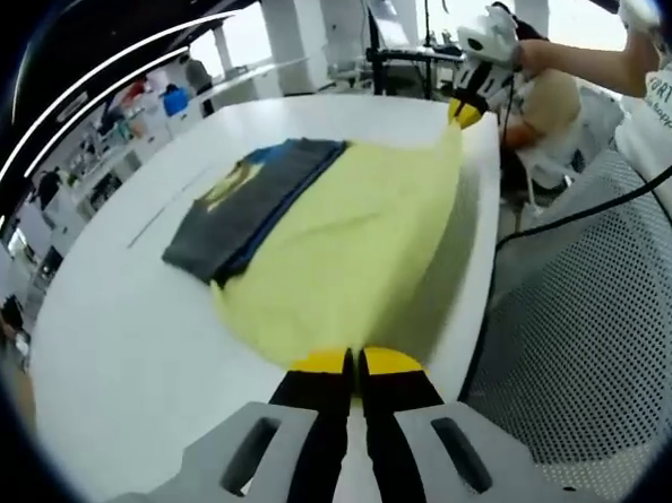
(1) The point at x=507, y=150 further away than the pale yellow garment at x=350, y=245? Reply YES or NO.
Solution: YES.
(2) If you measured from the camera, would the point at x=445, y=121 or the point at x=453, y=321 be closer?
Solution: The point at x=453, y=321.
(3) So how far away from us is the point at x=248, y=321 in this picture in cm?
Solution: 21.8cm.
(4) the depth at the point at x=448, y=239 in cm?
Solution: 23.8cm.
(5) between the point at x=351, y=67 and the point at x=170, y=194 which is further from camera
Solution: The point at x=351, y=67.
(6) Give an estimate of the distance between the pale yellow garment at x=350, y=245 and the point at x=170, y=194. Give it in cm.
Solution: 45.6cm.
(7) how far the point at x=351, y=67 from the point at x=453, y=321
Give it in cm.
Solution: 359.2cm.
